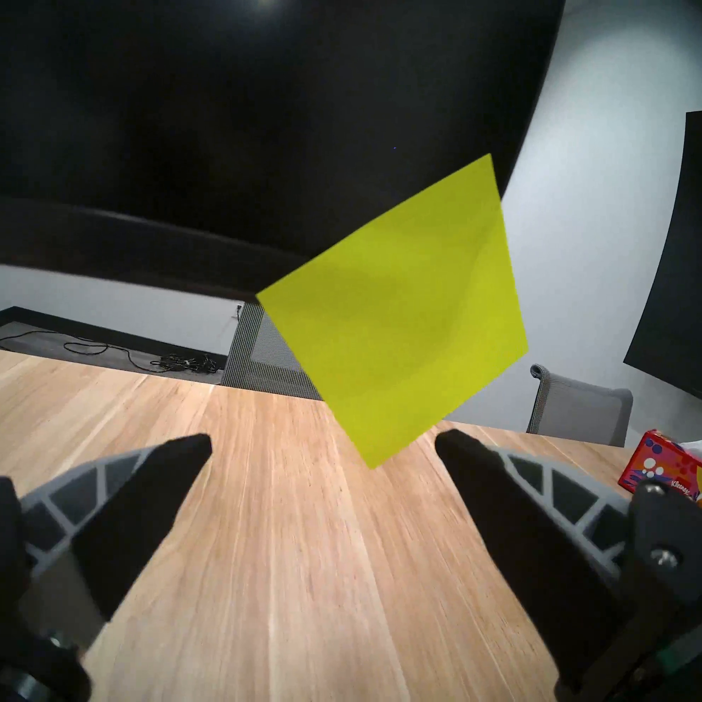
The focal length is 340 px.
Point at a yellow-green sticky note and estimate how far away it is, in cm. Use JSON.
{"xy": [402, 320], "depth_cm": 10.3}
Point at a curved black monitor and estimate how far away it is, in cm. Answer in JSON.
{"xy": [245, 132], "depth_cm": 6.5}
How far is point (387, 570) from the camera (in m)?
0.290
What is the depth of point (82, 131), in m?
0.054
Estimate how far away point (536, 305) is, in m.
1.688
